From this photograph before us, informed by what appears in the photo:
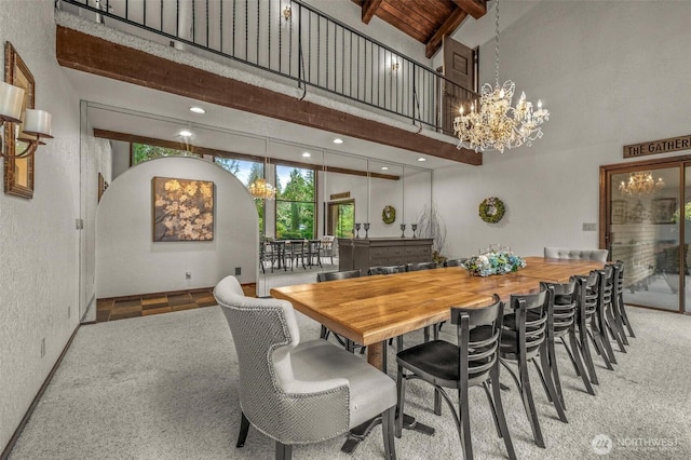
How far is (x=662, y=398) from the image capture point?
2117mm

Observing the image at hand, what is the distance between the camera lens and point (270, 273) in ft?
16.4

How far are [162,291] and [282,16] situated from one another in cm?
488

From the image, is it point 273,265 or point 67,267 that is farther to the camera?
point 273,265

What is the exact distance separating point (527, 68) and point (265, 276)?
6.32 metres

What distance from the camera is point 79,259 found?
3.44 metres

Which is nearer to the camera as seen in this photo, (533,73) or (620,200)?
(620,200)

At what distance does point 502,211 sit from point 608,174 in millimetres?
1717

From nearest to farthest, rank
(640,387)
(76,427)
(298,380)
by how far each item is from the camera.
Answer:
(298,380), (76,427), (640,387)

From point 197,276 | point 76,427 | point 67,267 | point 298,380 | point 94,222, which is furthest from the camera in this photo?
point 197,276

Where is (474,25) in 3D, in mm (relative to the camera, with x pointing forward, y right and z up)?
(6508, 2795, 4433)

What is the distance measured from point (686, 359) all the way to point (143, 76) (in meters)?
5.66

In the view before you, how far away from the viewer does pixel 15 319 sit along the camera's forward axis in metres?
1.69

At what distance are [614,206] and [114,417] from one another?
6.65m

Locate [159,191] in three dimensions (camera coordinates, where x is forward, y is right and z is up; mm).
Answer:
(4734, -2936, 604)

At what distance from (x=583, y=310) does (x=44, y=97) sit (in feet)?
14.4

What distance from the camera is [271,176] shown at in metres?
4.98

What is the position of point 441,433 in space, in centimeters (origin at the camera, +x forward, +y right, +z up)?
(176, 56, -119)

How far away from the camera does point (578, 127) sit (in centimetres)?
516

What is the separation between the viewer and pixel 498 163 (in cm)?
620

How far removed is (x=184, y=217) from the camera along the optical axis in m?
4.91

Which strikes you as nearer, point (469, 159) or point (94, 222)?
point (94, 222)

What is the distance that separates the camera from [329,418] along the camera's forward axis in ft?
4.27
